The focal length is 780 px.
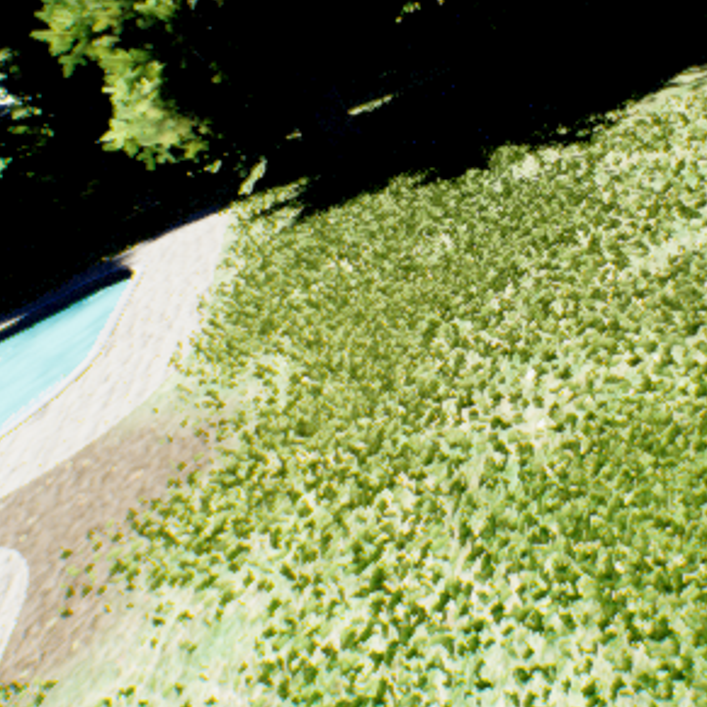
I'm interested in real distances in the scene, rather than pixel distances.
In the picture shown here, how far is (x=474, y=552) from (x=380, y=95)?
82.5ft

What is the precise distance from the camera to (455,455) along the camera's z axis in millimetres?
7634

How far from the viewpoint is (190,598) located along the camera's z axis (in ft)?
26.8

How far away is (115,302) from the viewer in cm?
2475

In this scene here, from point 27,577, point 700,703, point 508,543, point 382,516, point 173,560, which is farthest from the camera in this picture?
point 27,577

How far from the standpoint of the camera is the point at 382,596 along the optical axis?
21.9ft

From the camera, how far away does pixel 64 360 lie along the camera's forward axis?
25469mm

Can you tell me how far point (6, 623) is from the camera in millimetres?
9750

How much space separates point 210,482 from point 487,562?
4.43 m

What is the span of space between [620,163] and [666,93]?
9.37ft

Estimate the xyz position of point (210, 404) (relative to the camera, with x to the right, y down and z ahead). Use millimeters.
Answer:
(-1886, 582, 11748)

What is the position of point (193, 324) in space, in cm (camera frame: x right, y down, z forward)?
(-289, -70, 1564)

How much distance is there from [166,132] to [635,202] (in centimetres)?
1374

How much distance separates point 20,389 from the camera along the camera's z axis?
25.7 meters

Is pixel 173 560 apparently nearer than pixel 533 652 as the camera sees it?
No

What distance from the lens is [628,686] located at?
485 cm

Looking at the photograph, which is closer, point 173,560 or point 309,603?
point 309,603

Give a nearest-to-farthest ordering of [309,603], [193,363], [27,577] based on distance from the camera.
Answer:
[309,603]
[27,577]
[193,363]

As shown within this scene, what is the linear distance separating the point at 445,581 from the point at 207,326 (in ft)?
31.5

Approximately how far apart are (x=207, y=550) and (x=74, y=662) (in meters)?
1.39

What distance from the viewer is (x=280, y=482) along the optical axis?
348 inches

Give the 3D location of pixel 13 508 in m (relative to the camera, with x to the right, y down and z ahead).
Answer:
(-4.54, 1.95, 12.45)
